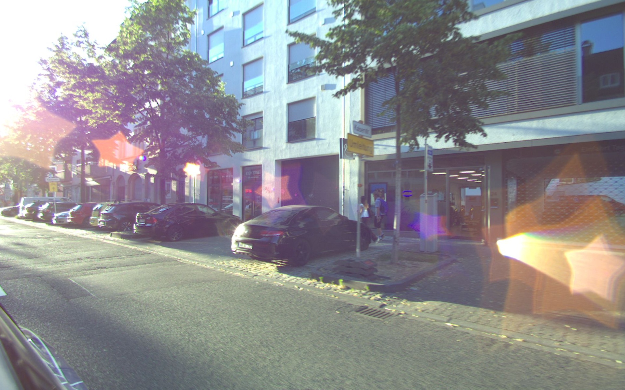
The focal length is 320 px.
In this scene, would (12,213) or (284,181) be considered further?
(12,213)

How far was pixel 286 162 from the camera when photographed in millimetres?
17246

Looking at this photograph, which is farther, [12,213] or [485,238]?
[12,213]

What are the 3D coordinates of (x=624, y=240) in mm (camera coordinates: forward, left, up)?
(9236, -9023, -1286)

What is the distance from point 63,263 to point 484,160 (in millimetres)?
12693

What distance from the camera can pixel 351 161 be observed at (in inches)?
541

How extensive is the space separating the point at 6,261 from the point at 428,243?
39.6 feet

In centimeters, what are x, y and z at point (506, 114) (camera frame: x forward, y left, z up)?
(1034, -632, 246)

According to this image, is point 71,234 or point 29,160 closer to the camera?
point 71,234

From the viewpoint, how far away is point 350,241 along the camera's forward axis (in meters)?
9.26

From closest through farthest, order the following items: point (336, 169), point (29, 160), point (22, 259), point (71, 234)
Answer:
1. point (22, 259)
2. point (336, 169)
3. point (71, 234)
4. point (29, 160)

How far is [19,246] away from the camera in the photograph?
11.1 m

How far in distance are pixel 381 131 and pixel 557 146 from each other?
5.83 metres

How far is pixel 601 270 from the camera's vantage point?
6863 millimetres

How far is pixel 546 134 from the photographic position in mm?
9420

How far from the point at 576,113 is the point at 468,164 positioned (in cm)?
320

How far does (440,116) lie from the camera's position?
687 centimetres

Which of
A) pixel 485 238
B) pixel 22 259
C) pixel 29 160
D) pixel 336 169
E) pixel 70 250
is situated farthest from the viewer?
pixel 29 160

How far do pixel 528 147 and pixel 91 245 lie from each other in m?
15.1

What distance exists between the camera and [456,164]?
11.6 metres

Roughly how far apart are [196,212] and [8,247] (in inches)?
234

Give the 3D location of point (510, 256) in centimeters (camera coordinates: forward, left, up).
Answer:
(849, -531, -159)

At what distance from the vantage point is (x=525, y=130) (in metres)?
9.73
